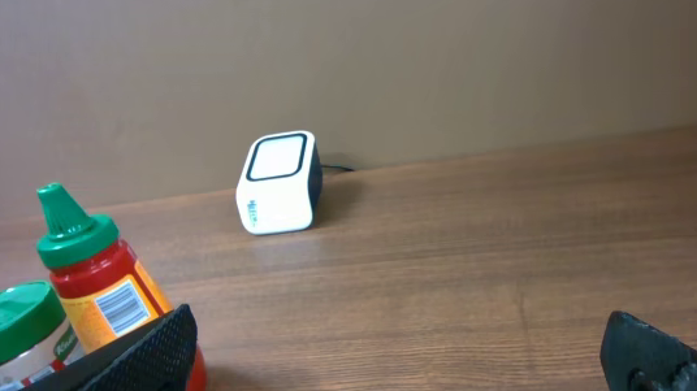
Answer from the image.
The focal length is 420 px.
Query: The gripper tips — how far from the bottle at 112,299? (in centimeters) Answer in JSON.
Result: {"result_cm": 24.0}
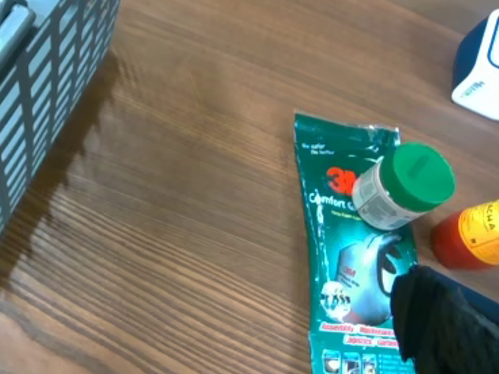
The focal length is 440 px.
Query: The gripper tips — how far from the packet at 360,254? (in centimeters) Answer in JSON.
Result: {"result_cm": 40.4}
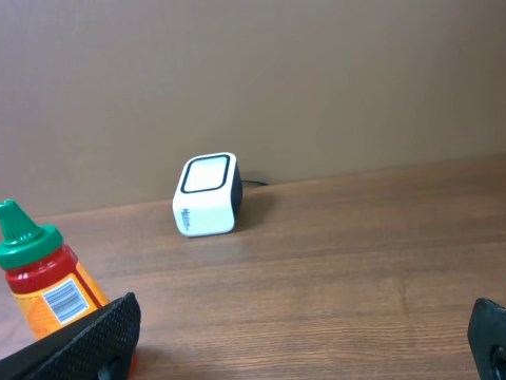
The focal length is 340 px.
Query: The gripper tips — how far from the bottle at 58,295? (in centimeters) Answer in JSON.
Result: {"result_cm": 24.4}
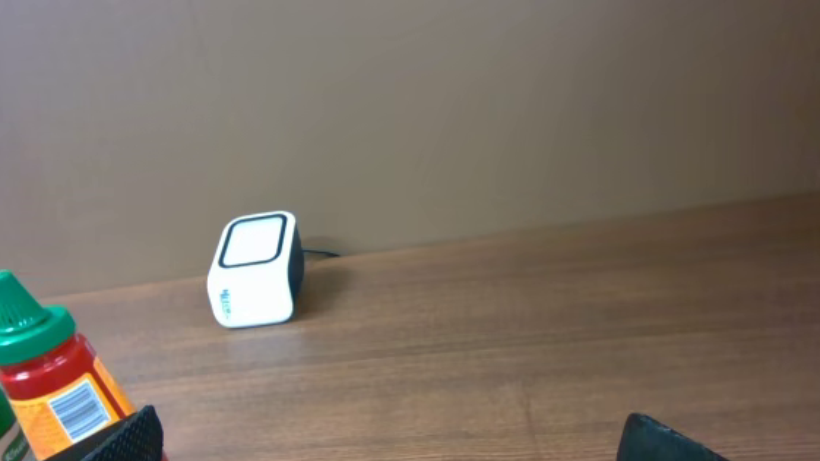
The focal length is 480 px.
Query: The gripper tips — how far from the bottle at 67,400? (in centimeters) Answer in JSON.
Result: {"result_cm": 24.0}
